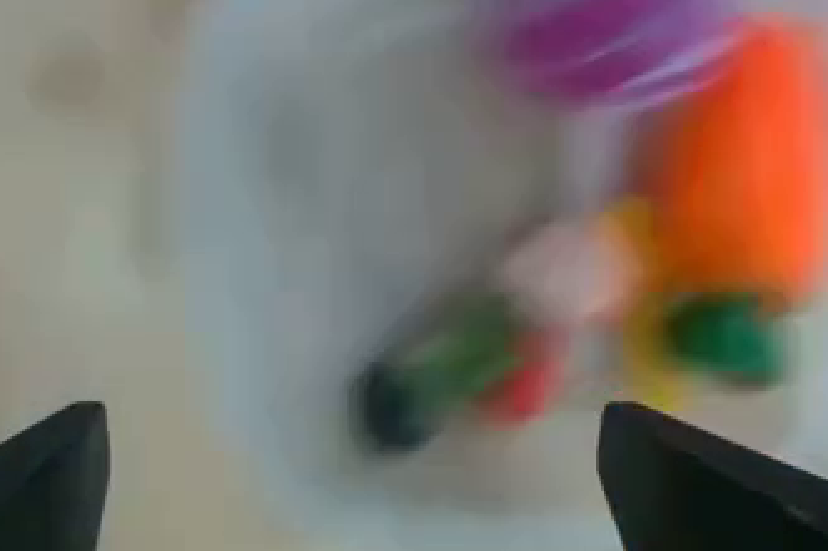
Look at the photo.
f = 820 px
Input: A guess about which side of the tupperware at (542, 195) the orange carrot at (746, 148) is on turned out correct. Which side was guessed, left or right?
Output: Right.
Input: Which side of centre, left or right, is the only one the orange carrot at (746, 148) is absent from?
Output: Left.
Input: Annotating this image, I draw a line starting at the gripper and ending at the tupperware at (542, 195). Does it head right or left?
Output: Right.
